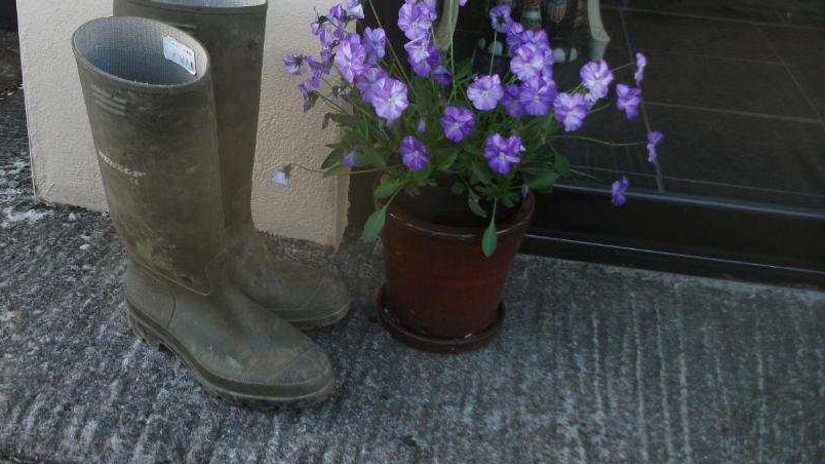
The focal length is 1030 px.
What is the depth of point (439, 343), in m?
2.188
